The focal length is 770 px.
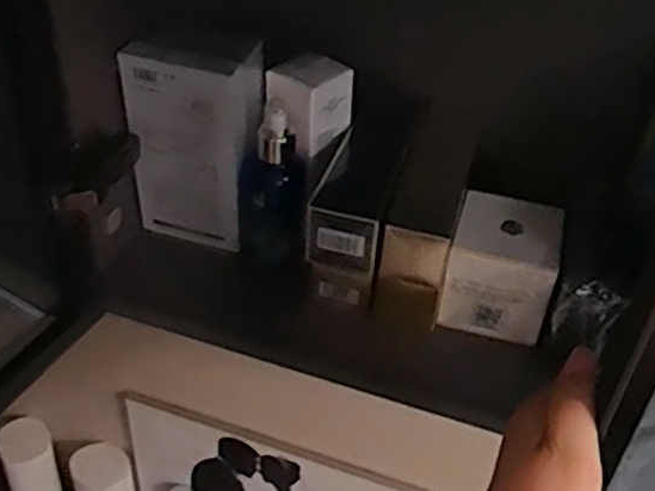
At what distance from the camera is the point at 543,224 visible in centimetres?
58.4

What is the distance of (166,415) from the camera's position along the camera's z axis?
1178 millimetres

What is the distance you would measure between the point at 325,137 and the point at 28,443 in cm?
92.8

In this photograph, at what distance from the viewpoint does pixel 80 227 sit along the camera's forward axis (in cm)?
56.4

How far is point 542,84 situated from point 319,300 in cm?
24.3

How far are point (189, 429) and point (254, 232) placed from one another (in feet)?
2.021

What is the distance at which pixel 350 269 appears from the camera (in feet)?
1.908

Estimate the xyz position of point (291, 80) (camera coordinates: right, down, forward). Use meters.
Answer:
(-0.027, -0.125, 0.586)

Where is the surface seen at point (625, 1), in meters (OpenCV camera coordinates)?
(0.218, -0.178, 0.565)

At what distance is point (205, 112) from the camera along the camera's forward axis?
584mm

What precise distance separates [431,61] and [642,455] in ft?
1.261

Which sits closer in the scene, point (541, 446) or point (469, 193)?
point (541, 446)

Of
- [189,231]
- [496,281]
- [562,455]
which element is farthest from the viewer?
[189,231]

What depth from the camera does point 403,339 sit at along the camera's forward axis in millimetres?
608

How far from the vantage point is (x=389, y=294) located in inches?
23.62

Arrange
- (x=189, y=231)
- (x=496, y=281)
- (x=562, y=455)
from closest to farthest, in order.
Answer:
(x=562, y=455)
(x=496, y=281)
(x=189, y=231)

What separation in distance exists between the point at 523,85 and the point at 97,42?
323 mm

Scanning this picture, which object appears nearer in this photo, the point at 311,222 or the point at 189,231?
the point at 311,222

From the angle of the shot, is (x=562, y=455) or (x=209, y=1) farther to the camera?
(x=209, y=1)

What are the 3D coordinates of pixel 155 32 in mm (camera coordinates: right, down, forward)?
(-131, -163, 591)

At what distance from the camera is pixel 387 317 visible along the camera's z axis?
0.605 metres

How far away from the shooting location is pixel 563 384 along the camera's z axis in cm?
38.4

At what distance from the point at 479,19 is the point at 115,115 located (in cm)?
30.6
